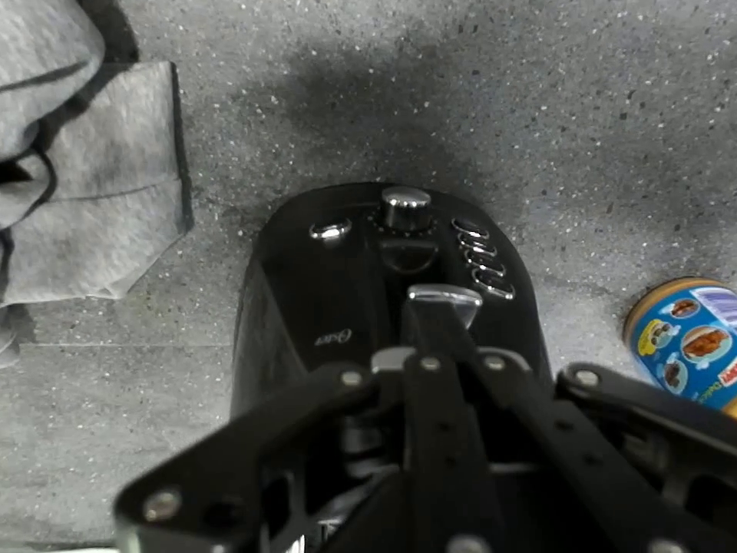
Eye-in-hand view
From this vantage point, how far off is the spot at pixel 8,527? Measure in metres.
Depth: 0.471 metres.
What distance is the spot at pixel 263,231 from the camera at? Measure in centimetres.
Approximately 33.7 centimetres.
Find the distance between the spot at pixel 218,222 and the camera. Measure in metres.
Roughly 0.343 metres.
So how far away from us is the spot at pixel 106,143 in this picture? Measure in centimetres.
The camera is 27.6 centimetres from the spot at pixel 106,143.
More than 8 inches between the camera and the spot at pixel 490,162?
Yes.
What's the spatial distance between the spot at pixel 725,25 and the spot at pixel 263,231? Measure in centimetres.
About 27.2 centimetres.
